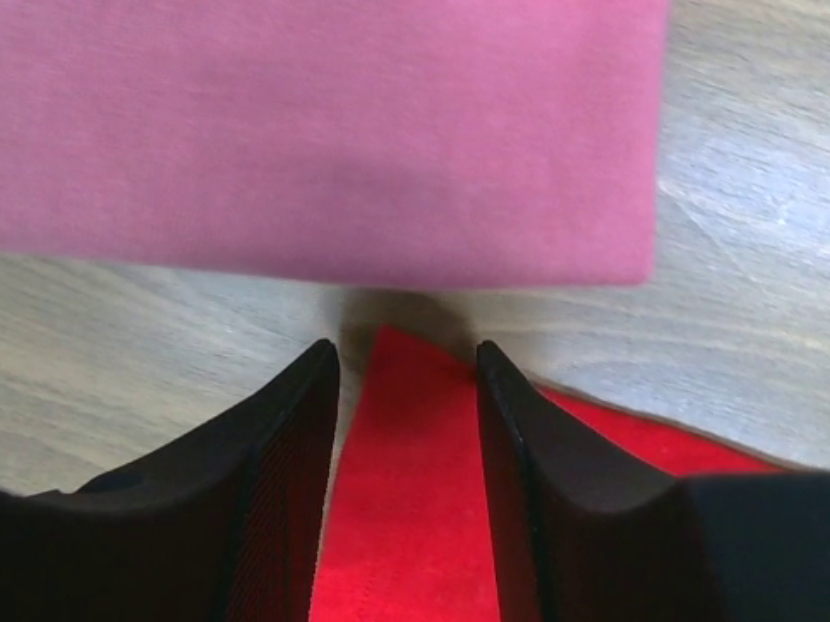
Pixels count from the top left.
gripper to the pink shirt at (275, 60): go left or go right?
Should be left.
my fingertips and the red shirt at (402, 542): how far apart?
0.054 m away.
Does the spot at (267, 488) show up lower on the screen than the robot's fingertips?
Yes.
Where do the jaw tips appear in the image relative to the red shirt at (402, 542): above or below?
In the image, the jaw tips are above the red shirt at (402, 542).
